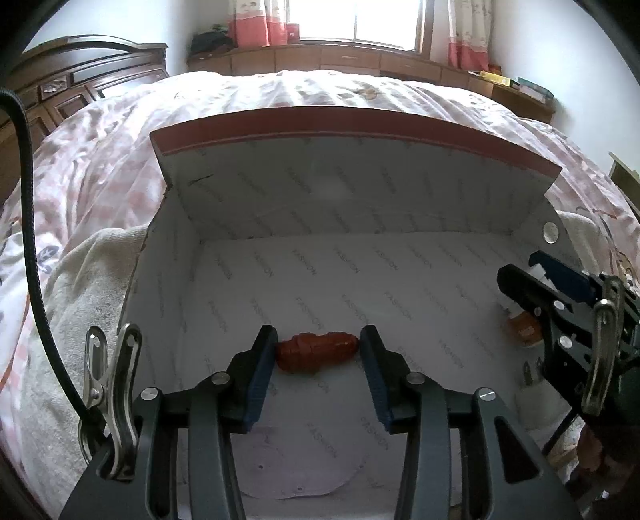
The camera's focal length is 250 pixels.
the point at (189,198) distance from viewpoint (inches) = 5.0
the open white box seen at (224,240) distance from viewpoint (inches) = 6.4
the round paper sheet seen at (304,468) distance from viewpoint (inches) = 3.6
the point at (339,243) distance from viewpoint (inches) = 6.5
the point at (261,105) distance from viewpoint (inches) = 11.9
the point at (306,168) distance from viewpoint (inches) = 4.9
